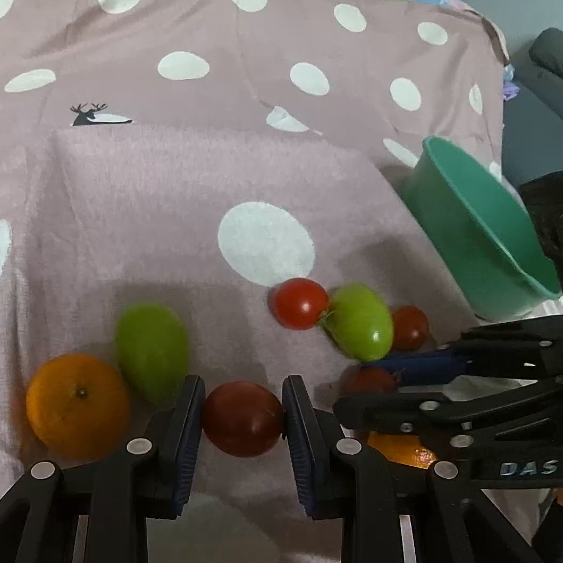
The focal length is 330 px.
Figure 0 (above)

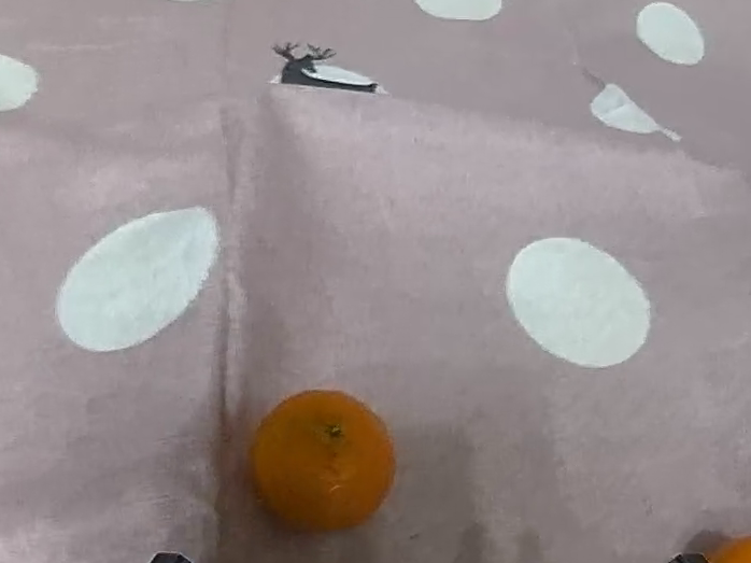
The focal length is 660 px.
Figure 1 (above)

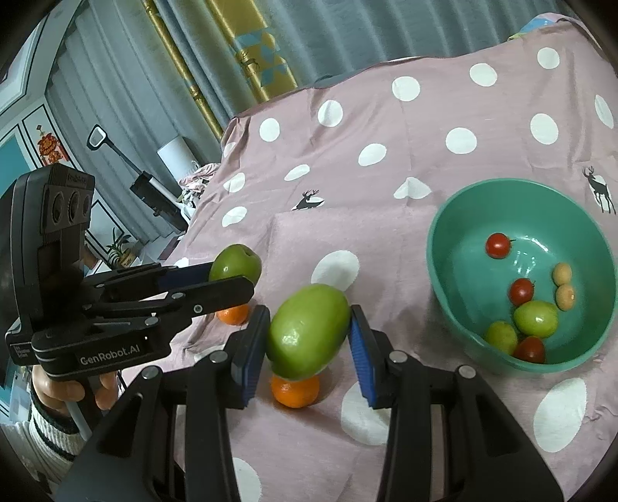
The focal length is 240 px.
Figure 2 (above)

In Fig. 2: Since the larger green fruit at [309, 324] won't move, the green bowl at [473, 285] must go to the left in the image to meet it.
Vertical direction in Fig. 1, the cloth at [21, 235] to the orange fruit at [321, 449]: down.
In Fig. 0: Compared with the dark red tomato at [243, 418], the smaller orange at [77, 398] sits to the left in the photo.
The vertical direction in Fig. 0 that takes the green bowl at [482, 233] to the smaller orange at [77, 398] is down.
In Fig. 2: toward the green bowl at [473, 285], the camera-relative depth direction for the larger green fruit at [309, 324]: farther
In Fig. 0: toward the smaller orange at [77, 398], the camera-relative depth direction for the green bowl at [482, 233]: closer
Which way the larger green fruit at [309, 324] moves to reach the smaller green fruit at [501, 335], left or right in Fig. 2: right.
